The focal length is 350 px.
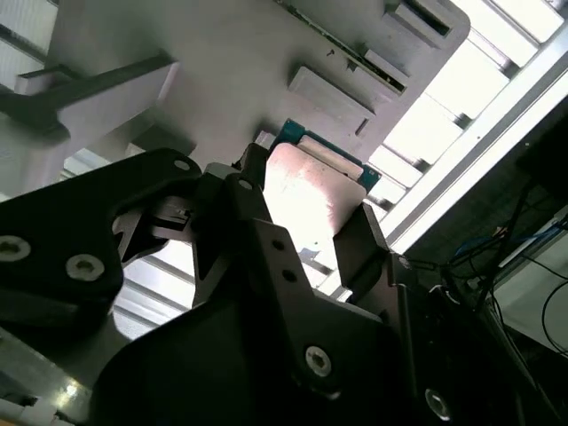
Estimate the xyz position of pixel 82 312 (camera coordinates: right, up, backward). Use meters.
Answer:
(-0.035, -0.018, -0.061)

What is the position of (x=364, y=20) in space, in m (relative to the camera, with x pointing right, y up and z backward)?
(0.048, 0.111, -0.205)

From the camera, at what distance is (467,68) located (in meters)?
0.220

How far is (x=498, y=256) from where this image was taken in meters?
1.022

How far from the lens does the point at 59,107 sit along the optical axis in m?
0.123

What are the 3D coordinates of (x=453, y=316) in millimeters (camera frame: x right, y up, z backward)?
(50, -31, -103)

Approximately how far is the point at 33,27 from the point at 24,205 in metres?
0.222

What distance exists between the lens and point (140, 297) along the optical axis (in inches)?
13.39

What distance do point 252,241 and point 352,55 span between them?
154 mm

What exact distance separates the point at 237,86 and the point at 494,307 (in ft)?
4.162

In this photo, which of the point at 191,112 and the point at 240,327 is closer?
the point at 240,327

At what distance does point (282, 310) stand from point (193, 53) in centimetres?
19.9

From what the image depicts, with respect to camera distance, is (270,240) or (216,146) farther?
(216,146)

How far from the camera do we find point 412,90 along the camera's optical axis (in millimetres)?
222

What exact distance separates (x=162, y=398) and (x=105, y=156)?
24.7cm

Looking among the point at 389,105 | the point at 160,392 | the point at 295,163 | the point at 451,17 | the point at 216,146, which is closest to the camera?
the point at 160,392

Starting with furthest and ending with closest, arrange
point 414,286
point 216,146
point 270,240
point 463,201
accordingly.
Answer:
1. point 463,201
2. point 216,146
3. point 414,286
4. point 270,240

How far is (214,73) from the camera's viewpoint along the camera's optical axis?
0.226m

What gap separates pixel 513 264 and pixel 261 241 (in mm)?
1290

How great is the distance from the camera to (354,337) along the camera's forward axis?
0.080m

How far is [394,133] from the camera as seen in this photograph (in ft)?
0.800

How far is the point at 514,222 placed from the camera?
1.076 meters

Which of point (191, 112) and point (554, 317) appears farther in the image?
point (554, 317)
